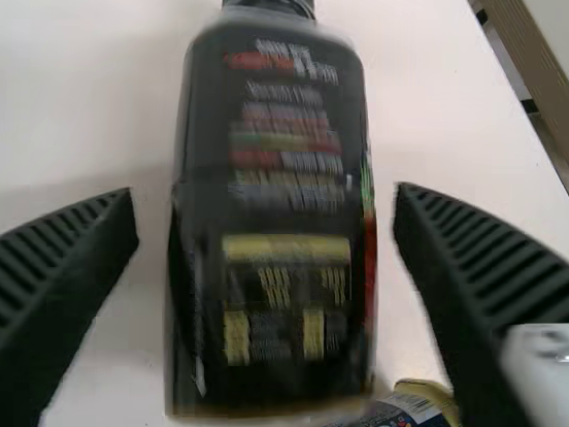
Query: How far away does point (237, 333) sit from the point where this was shot?
A: 4.5cm B: 8.7cm C: 2.3cm
Result: B
Query: How far away does point (434, 120) sit from the point where this was shot?
A: 46.6cm B: 11.6cm C: 5.8cm D: 23.3cm
Result: D
Query: How far away does the bottle located at (269, 192) sit from the point where this was shot?
A: 9.3cm B: 13.8cm
Result: A
Query: How far away does point (19, 54) sit from the point where this was shot?
A: 10.6cm B: 18.5cm C: 32.2cm D: 56.3cm
Result: B
Query: How far away does point (492, 228) sit from the point where this was shot?
A: 3.0cm B: 9.0cm C: 5.2cm D: 1.7cm
Result: B
